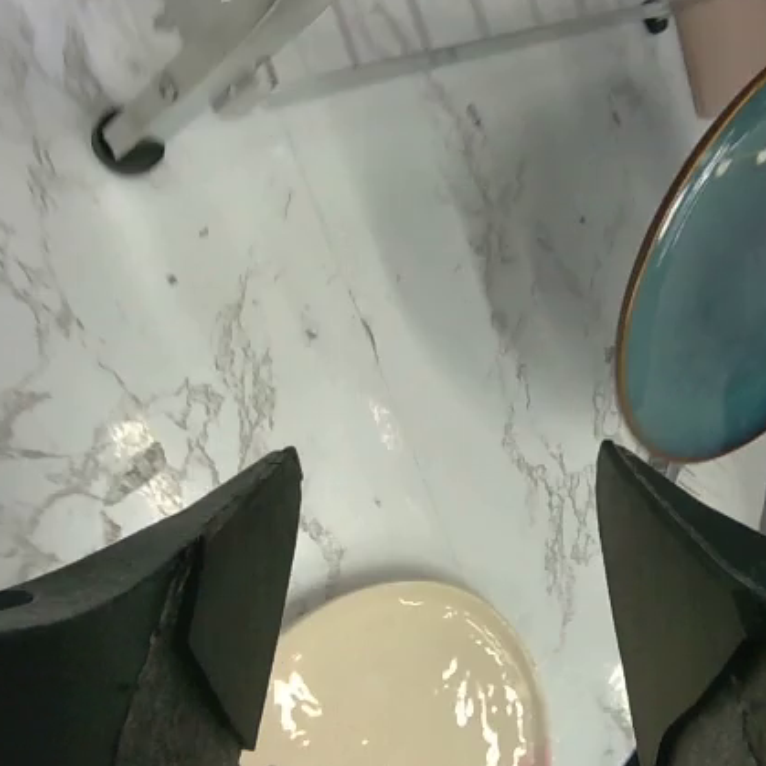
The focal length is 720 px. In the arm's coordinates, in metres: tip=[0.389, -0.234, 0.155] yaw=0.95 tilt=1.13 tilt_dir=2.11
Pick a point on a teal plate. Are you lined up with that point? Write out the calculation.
Teal plate: at (757, 282)
Going straight down, the gripper lands at: (181, 453)
Gap right in the image ≈ 0.224 m
Gap up in the image ≈ 0.078 m
Image right, in the arm's axes = (cos(yaw), sin(yaw)) = (cos(0.95), sin(0.95)) = (0.582, 0.813)
Image up, in the arm's axes = (-sin(yaw), cos(yaw)) = (-0.813, 0.582)
Move = gap right × image right + gap up × image up = 0.224 × (0.582, 0.813) + 0.078 × (-0.813, 0.582) = (0.067, 0.228) m
Target = tip + move = (0.389, -0.234) + (0.067, 0.228) = (0.456, -0.006) m
Distance to move = √(0.067² + 0.228²) = 0.238 m
Lined up (within 0.02 m)? 0.238 ≥ 0.02, so no
